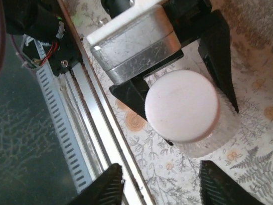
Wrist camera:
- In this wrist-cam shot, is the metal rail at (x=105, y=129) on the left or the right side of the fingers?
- left
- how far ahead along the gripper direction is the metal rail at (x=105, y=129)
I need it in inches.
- 9 inches
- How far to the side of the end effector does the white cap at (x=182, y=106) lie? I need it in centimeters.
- 1 centimeter right
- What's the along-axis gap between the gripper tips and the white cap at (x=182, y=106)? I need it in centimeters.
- 2 centimeters
